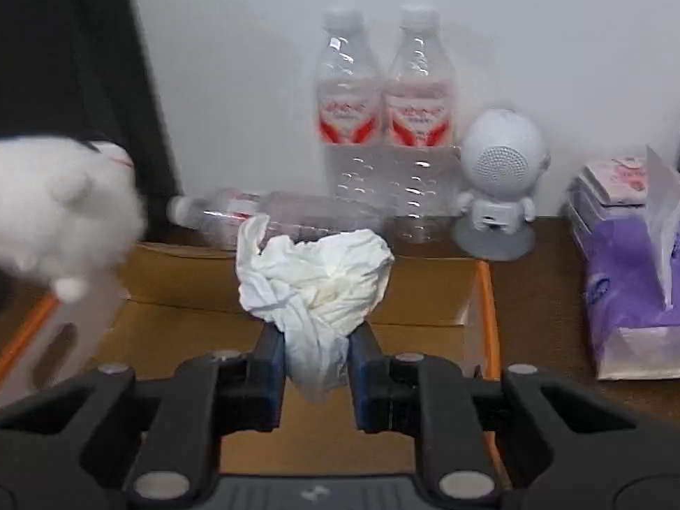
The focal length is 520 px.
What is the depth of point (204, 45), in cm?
49.8
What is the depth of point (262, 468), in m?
0.317
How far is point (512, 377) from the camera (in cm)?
8.6
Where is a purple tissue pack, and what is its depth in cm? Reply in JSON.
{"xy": [639, 339], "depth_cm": 30.4}
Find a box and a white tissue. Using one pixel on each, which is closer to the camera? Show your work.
Box: pixel (177, 310), depth ≈ 46.0 cm
White tissue: pixel (321, 288), depth ≈ 13.7 cm
Comparison: 13.7 < 46.0
Answer: white tissue
